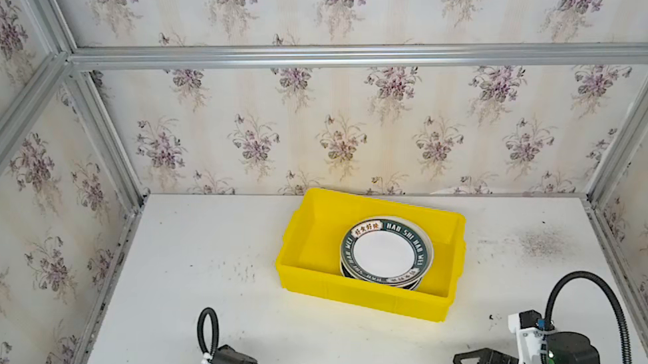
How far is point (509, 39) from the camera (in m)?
1.001
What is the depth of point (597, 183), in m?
1.254
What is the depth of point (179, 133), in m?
1.159
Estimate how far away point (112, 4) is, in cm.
95.6
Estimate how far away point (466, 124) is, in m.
1.160
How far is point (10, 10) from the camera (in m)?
0.826
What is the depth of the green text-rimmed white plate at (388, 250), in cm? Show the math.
Edge pixels: (342, 241), (433, 259)
Real size ≈ 19.6 cm
Apparent size = sqrt((433 - 342)^2 + (259 - 241)^2) = 93 px
Focal length ≈ 490 px
Distance = focal length * real size / apparent size = 490 * 19.6 / 93 = 103.3 cm
